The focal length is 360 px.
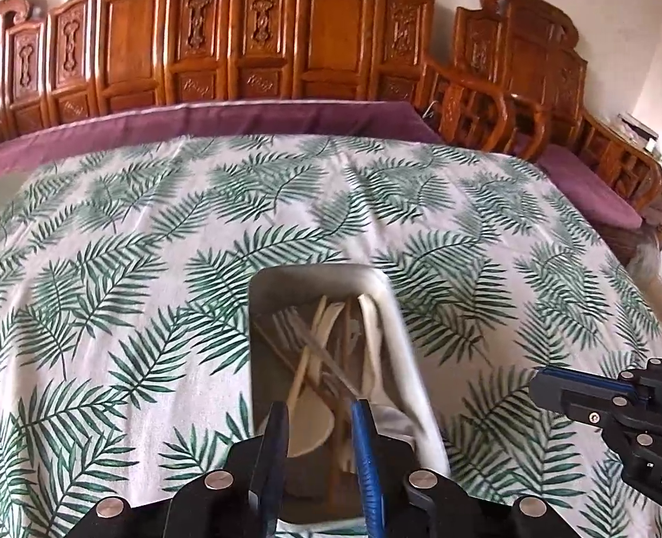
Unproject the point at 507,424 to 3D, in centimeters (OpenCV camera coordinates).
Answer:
(16.3, 13.6, 27.9)

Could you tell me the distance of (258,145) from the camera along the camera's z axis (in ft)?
1.96

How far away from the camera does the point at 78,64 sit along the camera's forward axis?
915 millimetres

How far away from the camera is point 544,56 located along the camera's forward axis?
115.1 cm

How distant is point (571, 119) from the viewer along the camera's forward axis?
1298mm

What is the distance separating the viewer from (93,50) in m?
0.91

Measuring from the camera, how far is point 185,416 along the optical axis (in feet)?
0.83

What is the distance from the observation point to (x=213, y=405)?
0.26 metres

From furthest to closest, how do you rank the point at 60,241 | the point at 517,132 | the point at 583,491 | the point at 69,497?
the point at 517,132, the point at 60,241, the point at 583,491, the point at 69,497

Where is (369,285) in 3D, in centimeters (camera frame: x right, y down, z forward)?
(3.5, 1.5, 32.8)

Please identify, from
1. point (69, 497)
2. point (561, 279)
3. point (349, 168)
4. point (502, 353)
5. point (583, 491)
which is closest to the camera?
point (69, 497)

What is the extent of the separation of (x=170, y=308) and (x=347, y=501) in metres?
0.24

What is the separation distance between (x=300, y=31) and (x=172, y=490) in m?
1.29

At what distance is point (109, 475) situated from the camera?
204 millimetres

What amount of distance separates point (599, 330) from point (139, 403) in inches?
21.31

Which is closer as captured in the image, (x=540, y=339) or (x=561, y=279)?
(x=540, y=339)

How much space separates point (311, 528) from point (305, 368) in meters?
0.13

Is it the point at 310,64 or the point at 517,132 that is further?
the point at 310,64

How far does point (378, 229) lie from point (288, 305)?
7.18 inches

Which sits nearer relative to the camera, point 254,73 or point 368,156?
point 368,156

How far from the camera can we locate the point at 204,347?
0.30 m

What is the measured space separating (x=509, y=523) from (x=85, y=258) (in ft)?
1.52

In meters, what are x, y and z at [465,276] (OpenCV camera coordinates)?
(0.160, 0.006, 0.414)
